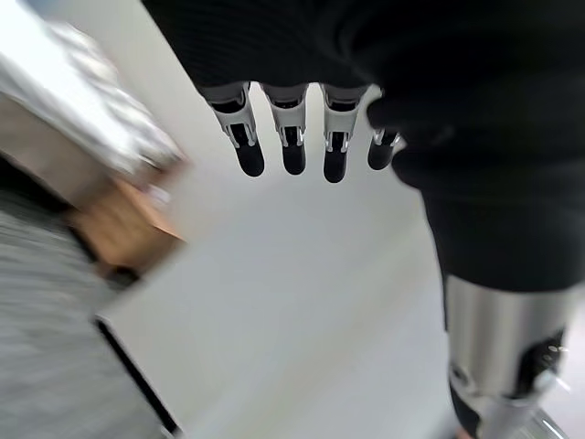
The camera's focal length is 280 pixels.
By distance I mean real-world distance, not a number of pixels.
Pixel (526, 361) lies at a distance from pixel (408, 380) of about 154.8cm.
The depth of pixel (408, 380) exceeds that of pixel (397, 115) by 131.4cm.
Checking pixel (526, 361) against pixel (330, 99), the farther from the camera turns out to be pixel (330, 99).
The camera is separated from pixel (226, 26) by 7.3cm.
